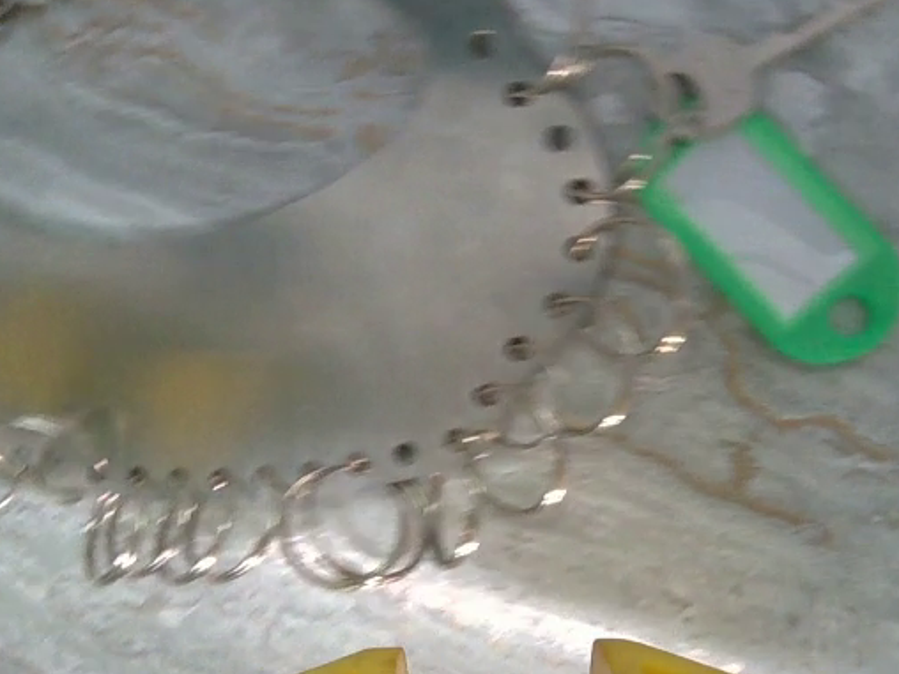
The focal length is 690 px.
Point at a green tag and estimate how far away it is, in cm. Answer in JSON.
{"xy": [770, 230], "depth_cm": 10.8}
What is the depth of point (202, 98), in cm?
12.8
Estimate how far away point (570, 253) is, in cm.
11.6
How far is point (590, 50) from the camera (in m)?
0.11
